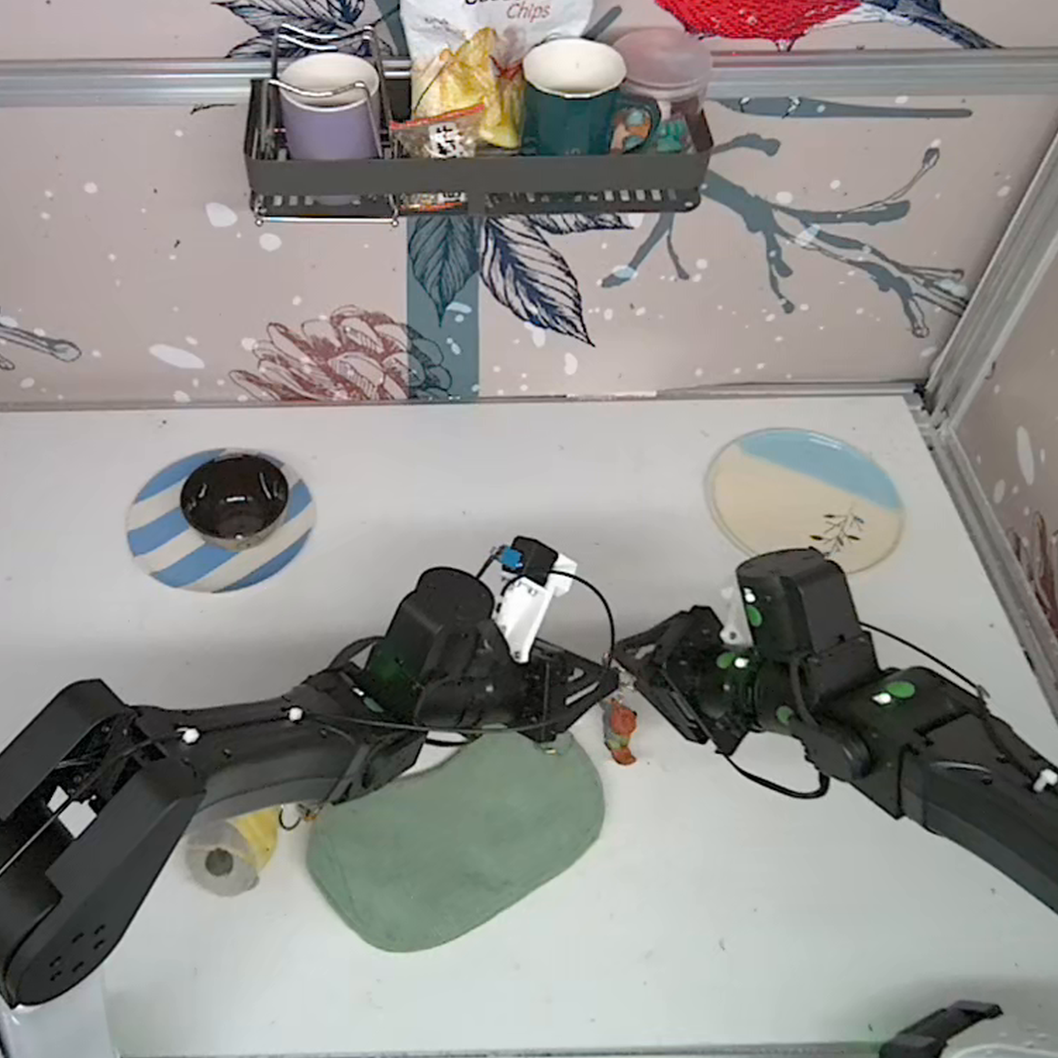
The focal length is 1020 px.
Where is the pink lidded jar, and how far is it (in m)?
(667, 69), 0.859 m
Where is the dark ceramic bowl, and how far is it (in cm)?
(234, 498), 109.2 cm
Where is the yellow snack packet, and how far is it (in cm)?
(474, 73), 84.8 cm
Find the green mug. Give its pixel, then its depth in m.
(576, 96), 0.810 m
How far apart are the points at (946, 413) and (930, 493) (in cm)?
16.4
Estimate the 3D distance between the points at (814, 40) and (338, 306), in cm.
56.1
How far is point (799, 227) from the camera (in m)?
1.140
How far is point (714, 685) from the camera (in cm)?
73.1
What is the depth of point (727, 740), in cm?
77.0
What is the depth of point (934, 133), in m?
1.052
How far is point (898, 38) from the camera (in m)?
0.959
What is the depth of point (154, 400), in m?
1.261
